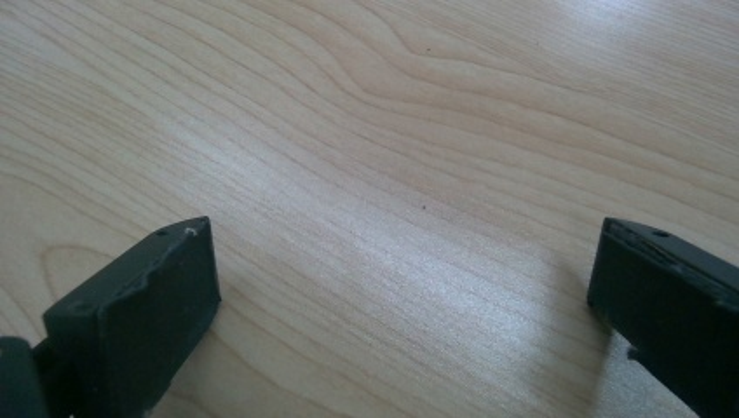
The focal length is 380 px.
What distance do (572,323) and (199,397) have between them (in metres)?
0.093

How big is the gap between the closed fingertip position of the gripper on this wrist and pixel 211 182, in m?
0.058

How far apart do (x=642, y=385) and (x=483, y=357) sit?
0.038 meters

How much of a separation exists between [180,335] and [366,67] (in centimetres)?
10.3

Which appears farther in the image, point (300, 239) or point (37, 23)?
point (37, 23)

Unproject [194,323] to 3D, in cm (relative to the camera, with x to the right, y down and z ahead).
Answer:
(-3.5, 2.3, 7.6)

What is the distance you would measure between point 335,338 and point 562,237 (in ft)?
0.223

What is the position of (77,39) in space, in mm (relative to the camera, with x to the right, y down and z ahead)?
(-109, -63, 140)

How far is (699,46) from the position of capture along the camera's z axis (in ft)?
0.454

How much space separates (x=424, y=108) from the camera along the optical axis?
0.411ft

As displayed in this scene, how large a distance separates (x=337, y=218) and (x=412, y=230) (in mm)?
21

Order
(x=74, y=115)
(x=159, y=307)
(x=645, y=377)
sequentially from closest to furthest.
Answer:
(x=159, y=307) → (x=645, y=377) → (x=74, y=115)

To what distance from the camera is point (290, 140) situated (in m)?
0.120

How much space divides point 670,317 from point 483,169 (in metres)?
0.061

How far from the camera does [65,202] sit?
11.0 centimetres

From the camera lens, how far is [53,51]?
0.451 ft

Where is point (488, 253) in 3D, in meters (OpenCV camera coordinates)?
(0.033, 0.012, 0.104)

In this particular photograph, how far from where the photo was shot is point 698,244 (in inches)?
4.12

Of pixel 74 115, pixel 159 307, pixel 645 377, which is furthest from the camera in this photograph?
pixel 74 115

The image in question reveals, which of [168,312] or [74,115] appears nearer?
[168,312]

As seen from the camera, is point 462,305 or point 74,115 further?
point 74,115

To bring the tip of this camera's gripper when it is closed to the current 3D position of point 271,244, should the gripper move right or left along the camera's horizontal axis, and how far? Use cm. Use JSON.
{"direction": "left", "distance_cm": 3.6}

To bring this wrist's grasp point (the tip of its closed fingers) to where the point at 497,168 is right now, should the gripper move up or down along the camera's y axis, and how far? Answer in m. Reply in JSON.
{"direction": "up", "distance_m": 0.019}

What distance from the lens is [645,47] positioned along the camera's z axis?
138 mm

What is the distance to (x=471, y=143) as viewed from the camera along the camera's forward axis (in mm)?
119

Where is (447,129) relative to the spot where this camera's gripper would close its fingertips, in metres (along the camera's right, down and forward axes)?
(0.016, -0.032, 0.009)

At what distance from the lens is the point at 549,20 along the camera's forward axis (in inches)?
5.68
